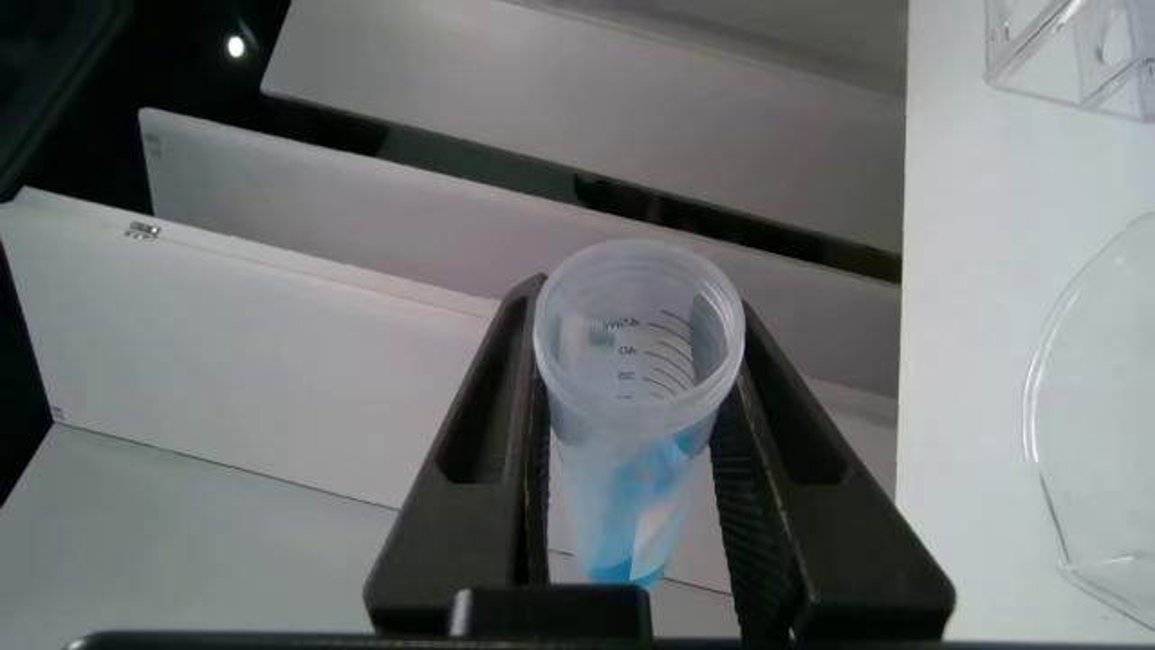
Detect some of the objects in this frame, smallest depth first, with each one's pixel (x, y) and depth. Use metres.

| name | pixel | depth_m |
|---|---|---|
| clear glass dish | [1089, 423] | 0.224 |
| white panel | [1007, 195] | 0.298 |
| white panel | [293, 367] | 0.922 |
| white panel | [98, 533] | 1.025 |
| white panel | [834, 327] | 1.045 |
| white panel | [796, 148] | 1.479 |

